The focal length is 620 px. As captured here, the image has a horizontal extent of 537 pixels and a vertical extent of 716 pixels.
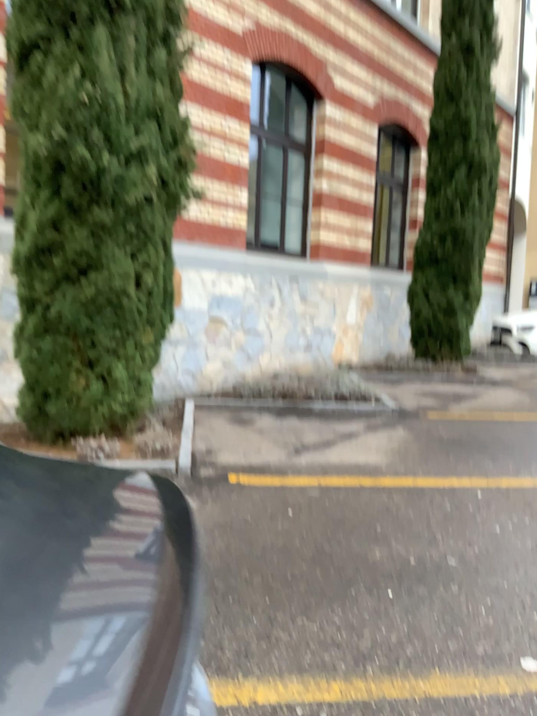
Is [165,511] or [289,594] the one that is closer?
[165,511]

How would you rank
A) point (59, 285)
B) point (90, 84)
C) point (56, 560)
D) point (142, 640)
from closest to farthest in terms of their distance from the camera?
point (142, 640) < point (56, 560) < point (90, 84) < point (59, 285)

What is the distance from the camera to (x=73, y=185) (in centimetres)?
420

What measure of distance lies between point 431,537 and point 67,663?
3.05m

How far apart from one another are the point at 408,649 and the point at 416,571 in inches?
25.7

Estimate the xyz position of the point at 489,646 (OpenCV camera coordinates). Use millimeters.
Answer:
(855, 1119, 2412)

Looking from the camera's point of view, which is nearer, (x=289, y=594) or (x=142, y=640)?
(x=142, y=640)

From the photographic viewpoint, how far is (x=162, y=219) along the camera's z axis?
460 centimetres

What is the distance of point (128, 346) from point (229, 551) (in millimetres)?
1980

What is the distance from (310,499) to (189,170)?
2.68 meters

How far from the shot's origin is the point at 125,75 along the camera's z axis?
4210mm

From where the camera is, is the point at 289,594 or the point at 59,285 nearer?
the point at 289,594

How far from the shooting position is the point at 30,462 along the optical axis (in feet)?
3.86

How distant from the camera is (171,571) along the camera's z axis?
83 centimetres

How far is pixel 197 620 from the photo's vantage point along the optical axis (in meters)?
0.78

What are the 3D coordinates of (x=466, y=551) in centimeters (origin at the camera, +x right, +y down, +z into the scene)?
(103, 101, 323)

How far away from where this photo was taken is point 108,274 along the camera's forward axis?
4325 mm

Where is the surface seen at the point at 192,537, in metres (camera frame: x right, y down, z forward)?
(-0.12, 0.28, 0.96)

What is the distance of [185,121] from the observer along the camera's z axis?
15.3 feet

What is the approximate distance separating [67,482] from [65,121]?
12.0 feet

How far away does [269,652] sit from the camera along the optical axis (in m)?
2.33

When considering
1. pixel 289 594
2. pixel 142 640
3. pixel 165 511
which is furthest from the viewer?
pixel 289 594

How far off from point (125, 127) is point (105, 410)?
199cm
